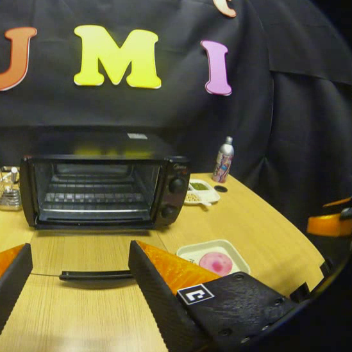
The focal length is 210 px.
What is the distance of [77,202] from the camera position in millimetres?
408

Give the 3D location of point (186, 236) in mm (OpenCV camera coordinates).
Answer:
(33, 153, 458)

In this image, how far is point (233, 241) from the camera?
0.47 m

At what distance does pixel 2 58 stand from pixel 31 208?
0.60 meters

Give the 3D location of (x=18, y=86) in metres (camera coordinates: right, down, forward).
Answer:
(-0.489, -0.346, 0.464)

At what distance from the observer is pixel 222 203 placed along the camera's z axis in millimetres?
630

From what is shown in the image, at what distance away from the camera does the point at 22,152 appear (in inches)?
21.90

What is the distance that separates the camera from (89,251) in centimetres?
34.7

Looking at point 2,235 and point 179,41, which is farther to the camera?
point 179,41

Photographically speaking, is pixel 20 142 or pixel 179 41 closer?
pixel 20 142

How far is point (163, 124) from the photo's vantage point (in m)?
0.78

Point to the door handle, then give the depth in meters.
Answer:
(95, 275), 0.275 meters

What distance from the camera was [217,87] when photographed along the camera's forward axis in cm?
83.8

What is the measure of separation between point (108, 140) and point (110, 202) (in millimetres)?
161

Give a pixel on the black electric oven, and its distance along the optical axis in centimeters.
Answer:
[100, 188], 48.1 centimeters

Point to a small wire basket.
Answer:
(6, 187)

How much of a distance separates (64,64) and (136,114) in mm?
333

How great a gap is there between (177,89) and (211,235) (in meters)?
0.61

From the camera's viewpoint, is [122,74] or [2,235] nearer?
[2,235]

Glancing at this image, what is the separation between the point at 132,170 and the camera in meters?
0.57
